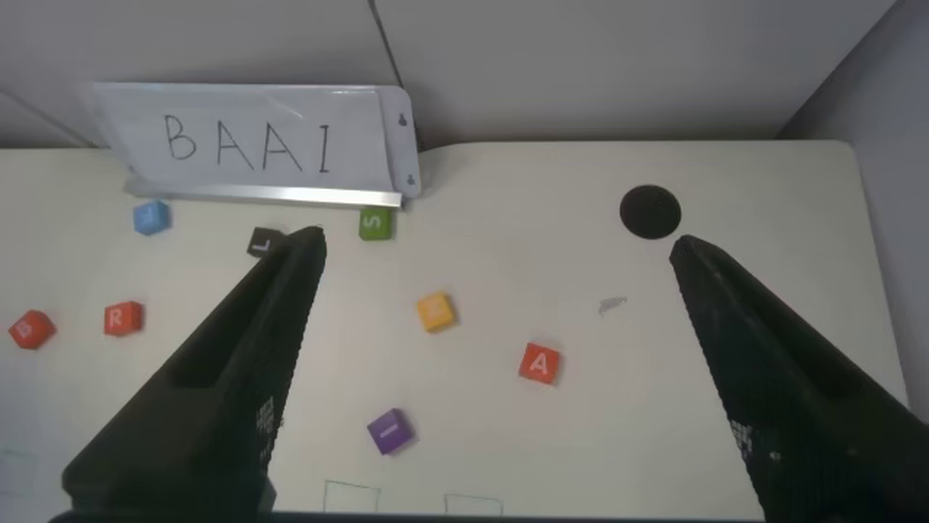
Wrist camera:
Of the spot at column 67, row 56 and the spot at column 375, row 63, the spot at column 375, row 63 is lower.
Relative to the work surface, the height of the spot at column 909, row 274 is 1.7 cm.
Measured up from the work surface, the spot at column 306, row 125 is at 8.3 cm.
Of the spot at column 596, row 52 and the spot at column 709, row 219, the spot at column 596, row 52 is higher.
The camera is 45.0 cm above the work surface.
